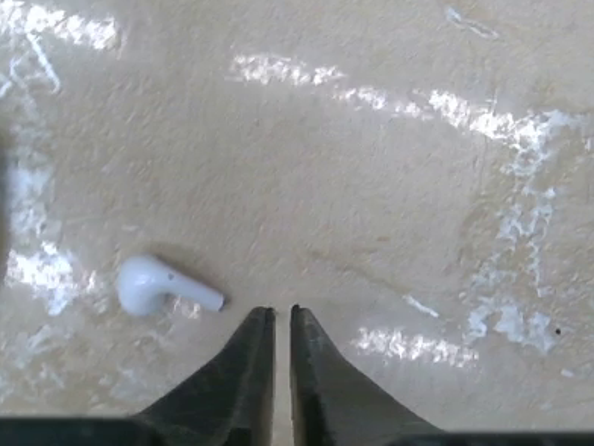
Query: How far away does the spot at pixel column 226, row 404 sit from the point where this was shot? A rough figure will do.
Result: 84 millimeters.
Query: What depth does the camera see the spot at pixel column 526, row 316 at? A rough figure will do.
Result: Looks like 188 millimeters.
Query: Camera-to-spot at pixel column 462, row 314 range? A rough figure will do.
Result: Roughly 187 millimeters from the viewpoint.
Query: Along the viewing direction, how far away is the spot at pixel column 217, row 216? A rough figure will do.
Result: The depth is 180 millimeters.
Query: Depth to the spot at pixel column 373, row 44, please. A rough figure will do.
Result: 175 millimeters, roughly.
